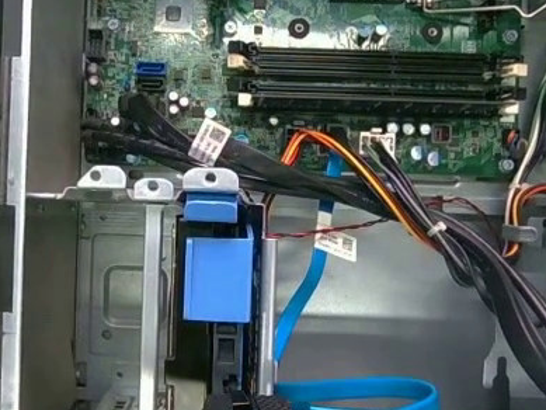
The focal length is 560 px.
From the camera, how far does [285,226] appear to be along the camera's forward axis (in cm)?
32.8

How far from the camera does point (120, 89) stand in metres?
0.309

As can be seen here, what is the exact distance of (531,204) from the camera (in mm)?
307

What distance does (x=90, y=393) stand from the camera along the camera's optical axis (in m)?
0.316

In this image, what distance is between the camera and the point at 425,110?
31.5 cm

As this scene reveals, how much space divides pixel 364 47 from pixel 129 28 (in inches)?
5.27

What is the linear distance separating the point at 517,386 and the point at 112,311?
0.217 m

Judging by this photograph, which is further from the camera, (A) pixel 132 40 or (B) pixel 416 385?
(A) pixel 132 40

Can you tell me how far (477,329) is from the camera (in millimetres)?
346

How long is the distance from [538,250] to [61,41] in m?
0.259

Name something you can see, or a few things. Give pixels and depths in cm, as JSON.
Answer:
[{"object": "drive cage", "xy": [111, 282], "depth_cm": 32.0}]

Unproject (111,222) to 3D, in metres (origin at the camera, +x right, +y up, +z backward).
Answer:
(-0.095, -0.010, -0.320)

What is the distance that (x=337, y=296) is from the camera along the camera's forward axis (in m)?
0.341

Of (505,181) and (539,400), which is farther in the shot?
(505,181)

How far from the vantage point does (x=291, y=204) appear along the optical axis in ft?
1.056

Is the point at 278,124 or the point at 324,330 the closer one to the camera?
the point at 278,124

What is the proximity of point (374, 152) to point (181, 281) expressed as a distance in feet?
0.487

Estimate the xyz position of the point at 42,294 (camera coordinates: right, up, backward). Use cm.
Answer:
(-10.6, -4.1, -24.6)
